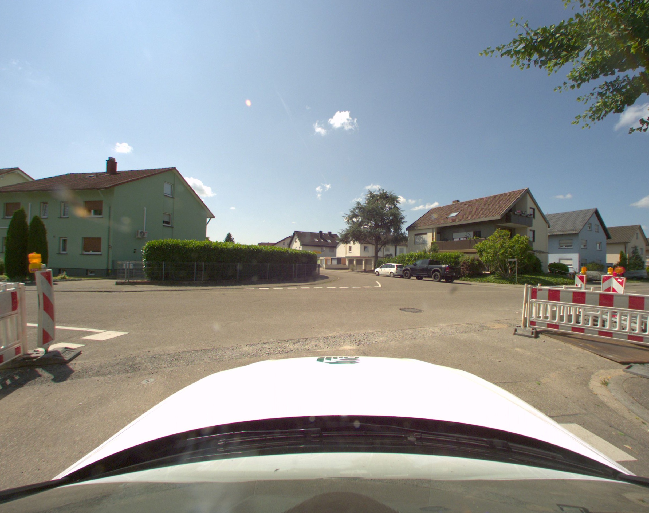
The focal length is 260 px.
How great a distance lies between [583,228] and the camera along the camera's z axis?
3562cm

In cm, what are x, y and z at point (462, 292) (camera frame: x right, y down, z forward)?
(683, 176, 1247)

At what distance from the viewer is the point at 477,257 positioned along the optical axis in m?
25.2

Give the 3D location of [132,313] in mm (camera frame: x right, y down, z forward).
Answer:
(-4910, 1444, 6820)

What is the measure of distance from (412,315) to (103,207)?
75.7ft

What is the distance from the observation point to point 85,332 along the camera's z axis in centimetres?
522

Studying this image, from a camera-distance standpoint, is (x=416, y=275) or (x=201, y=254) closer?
(x=201, y=254)

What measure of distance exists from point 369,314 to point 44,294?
20.8ft

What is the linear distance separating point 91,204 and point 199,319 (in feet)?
67.7

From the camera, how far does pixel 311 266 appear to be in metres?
23.7

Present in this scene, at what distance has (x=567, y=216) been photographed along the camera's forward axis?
39922 mm

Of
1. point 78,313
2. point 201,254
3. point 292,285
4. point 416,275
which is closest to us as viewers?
point 78,313

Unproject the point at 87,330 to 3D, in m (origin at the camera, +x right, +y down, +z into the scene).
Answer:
(-4.72, 1.45, 5.35)

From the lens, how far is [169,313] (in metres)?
6.91

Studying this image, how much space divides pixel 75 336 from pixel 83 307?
3276 mm

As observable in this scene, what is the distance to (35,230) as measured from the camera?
1418cm

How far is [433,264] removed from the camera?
23439 millimetres

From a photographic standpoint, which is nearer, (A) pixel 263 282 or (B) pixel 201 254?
(B) pixel 201 254

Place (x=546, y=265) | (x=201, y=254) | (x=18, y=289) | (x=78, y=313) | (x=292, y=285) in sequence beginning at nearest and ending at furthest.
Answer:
(x=18, y=289) → (x=78, y=313) → (x=201, y=254) → (x=292, y=285) → (x=546, y=265)

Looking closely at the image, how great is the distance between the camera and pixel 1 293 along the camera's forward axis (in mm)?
3875

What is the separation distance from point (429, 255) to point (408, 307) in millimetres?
21677

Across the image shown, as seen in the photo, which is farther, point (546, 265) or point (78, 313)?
point (546, 265)

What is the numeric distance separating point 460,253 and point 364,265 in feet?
73.7
